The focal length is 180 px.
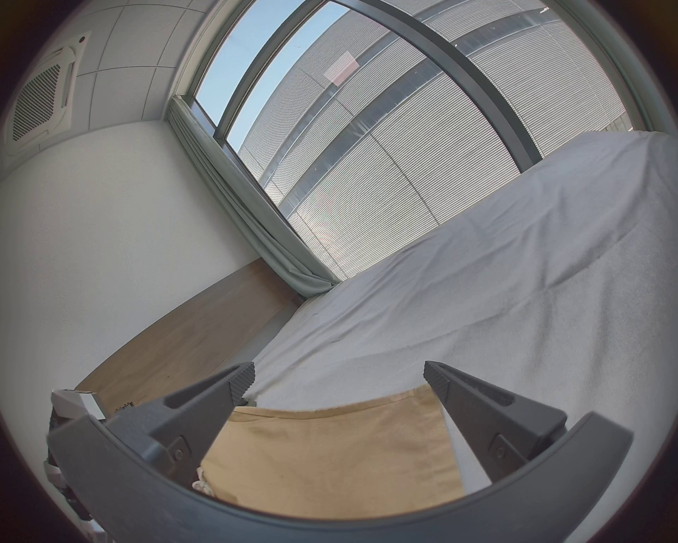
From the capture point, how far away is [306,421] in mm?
258

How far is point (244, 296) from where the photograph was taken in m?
1.087

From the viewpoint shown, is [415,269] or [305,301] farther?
[305,301]

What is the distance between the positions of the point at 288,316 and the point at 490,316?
1186mm

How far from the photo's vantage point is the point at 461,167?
0.719 metres

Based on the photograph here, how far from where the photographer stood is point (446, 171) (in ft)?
2.486

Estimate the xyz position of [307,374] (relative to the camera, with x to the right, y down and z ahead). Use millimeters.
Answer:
(-77, 255, 416)

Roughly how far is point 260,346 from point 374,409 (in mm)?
977

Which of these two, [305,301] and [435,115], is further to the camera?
[305,301]

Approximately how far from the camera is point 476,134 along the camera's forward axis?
2.014 feet

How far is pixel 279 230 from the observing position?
1150mm

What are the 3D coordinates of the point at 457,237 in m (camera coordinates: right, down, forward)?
(0.385, -0.111, 0.518)

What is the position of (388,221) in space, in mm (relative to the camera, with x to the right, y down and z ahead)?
(284, -285, 989)

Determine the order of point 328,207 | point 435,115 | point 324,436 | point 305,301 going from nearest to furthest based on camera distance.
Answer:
point 324,436
point 435,115
point 328,207
point 305,301

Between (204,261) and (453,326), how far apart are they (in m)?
1.301

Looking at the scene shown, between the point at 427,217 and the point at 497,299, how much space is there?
796 millimetres

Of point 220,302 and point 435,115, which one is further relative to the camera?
point 220,302

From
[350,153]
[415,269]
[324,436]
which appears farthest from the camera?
[350,153]

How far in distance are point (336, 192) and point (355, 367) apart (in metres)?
0.978

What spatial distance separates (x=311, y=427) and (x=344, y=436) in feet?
0.253

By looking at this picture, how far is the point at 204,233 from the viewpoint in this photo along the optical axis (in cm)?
108.7

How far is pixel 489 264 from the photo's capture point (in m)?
0.297

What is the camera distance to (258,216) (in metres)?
1.132
